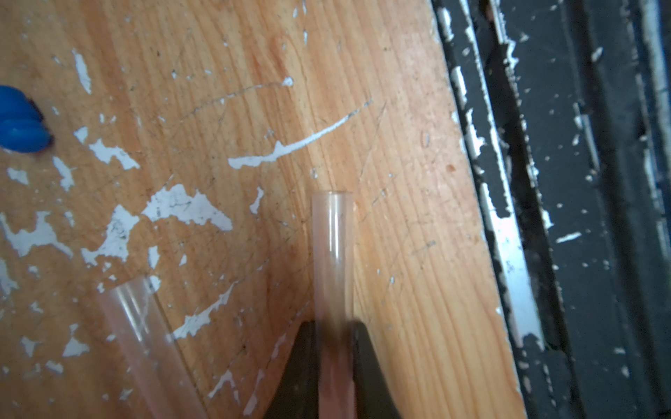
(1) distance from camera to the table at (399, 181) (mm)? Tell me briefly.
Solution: The depth of the table at (399, 181) is 90 mm.
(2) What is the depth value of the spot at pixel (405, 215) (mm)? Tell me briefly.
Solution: Along the camera's viewing axis, the spot at pixel (405, 215) is 91 mm out.
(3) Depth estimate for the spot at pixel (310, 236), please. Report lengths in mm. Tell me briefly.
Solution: The spot at pixel (310, 236) lies at roughly 94 mm from the camera.
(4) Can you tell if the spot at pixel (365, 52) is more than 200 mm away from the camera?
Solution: No.
